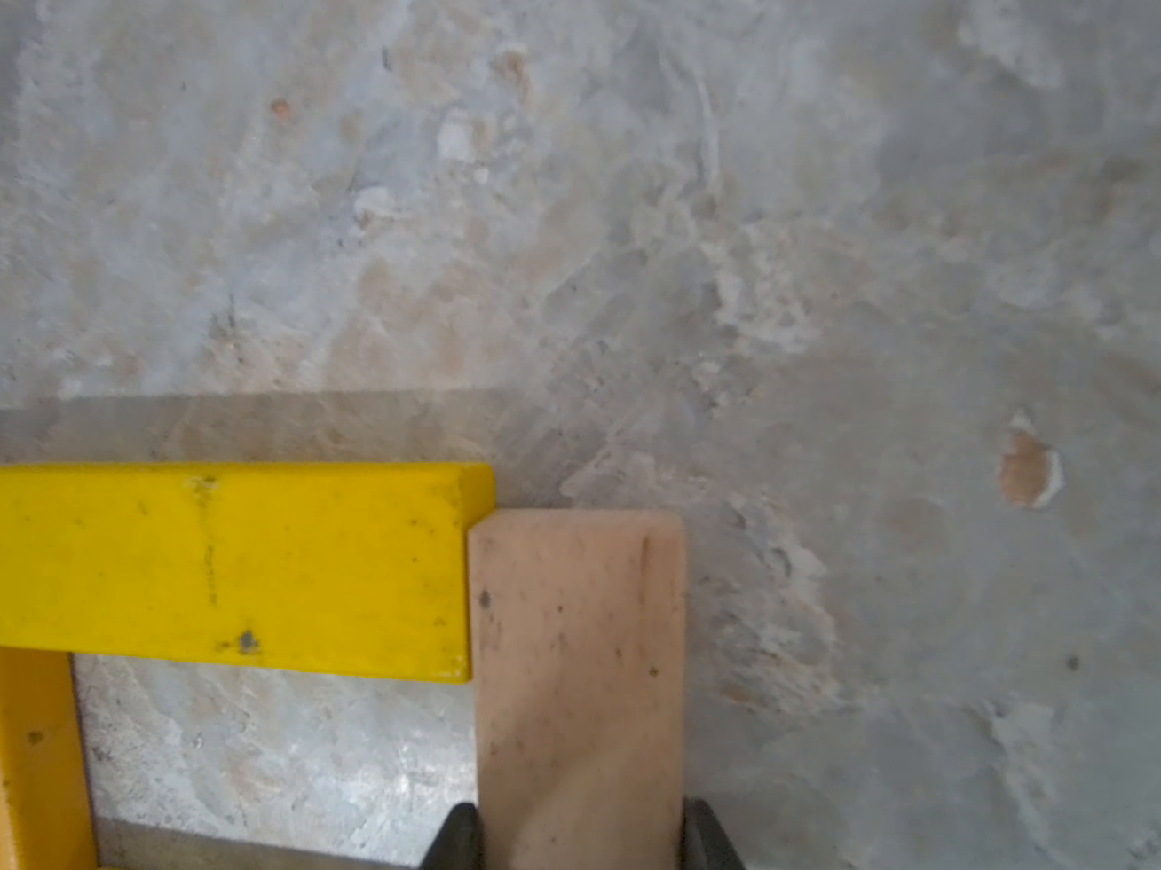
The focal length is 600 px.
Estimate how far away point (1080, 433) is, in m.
0.083
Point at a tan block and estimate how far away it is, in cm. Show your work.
Position in the image: (574, 662)
Edges: (476, 748), (682, 748)
Span in pixels = 682 - 476 = 206 px
Real span ≈ 2.9 cm
Distance = focal length × real span / span in pixels = 600 × 2.9 / 206 = 8.4 cm
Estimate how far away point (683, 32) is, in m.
0.086
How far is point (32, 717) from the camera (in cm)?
11.5
